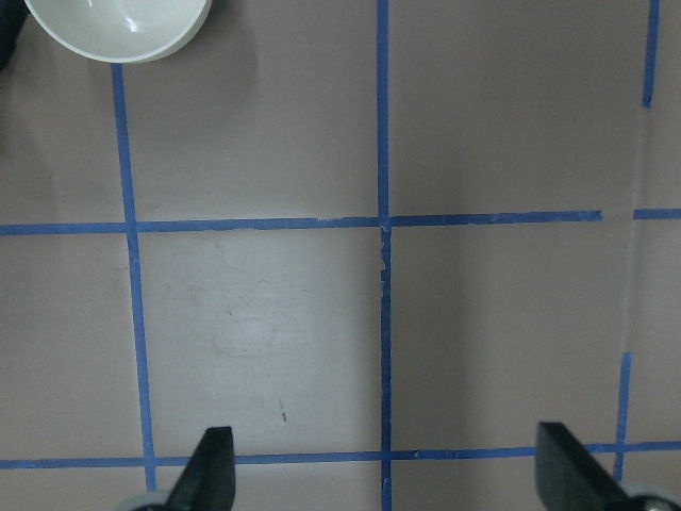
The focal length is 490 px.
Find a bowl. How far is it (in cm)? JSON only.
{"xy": [108, 31], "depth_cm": 42.7}
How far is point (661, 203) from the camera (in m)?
0.468
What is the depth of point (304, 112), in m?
0.450
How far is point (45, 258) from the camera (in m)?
0.465
